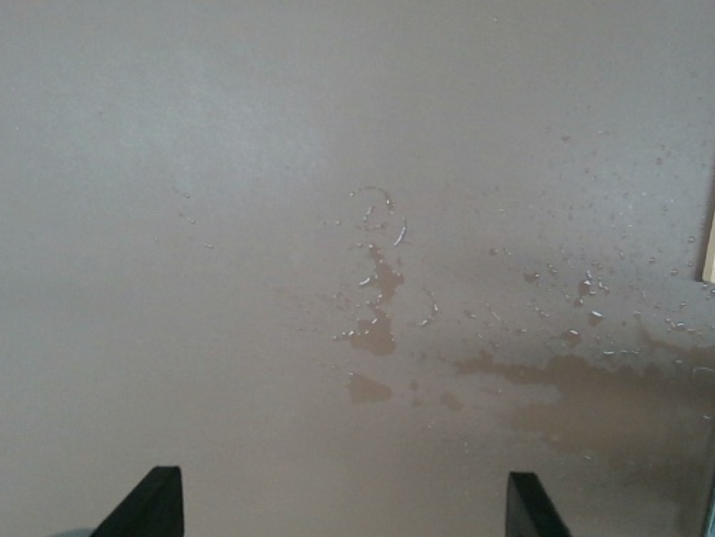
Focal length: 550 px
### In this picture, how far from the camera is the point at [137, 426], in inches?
24.3 in

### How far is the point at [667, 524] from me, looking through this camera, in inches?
24.0 in

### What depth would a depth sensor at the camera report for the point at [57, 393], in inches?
24.2 in

